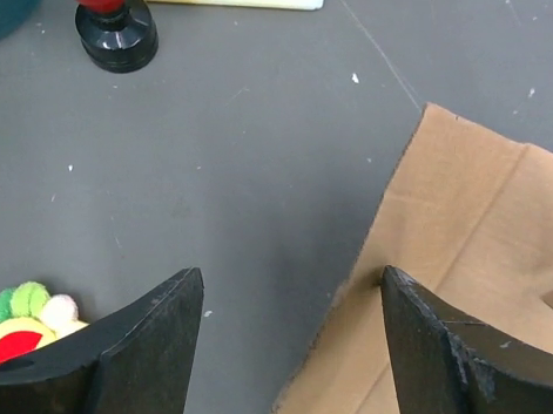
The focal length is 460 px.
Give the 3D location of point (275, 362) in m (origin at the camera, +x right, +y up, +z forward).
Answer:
(-0.001, -0.079, 0.229)

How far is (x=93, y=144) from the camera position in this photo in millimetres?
250

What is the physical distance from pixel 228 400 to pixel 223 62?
18.5 cm

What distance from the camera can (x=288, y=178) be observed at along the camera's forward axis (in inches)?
10.03

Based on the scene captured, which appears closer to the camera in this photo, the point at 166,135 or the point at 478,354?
the point at 478,354

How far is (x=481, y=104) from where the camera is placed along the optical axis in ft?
0.910

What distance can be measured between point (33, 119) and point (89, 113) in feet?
0.097

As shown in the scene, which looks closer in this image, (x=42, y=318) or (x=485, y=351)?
(x=485, y=351)

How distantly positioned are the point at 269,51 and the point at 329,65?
0.120 ft

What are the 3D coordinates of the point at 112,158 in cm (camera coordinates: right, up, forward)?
(-8.8, 2.6, 24.9)

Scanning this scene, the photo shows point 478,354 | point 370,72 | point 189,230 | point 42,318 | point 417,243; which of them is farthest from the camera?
point 370,72

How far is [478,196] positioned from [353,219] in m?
0.094

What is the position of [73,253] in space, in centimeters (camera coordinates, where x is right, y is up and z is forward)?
(-10.4, -2.4, 23.5)

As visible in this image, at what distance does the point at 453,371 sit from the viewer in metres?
0.079

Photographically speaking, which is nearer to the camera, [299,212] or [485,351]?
[485,351]

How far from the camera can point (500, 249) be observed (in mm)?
171

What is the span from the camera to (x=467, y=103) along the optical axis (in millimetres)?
277

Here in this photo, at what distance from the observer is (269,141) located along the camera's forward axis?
25.9cm

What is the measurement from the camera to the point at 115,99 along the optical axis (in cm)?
25.8

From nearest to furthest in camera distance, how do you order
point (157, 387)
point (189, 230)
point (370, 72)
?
point (157, 387) → point (189, 230) → point (370, 72)

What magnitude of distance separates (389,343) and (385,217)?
0.043 m

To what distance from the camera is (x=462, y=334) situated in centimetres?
8.9
